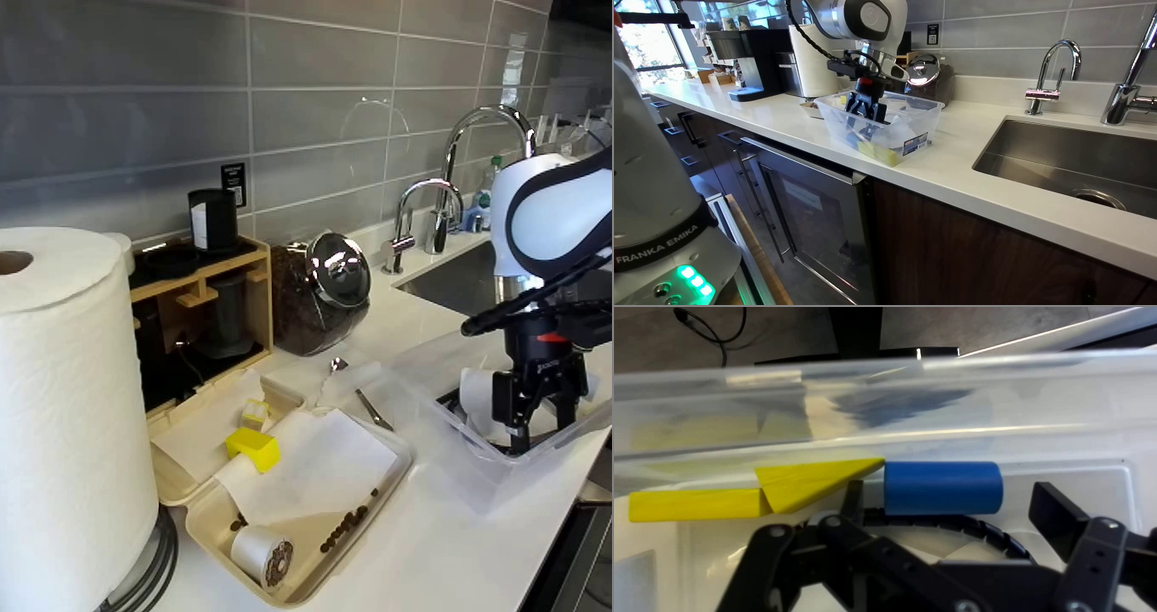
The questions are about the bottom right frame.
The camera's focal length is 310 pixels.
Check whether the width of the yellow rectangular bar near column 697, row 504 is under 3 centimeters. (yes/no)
yes
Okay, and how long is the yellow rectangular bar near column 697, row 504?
about 6.3 centimeters
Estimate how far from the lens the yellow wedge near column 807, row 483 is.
about 15.3 centimeters
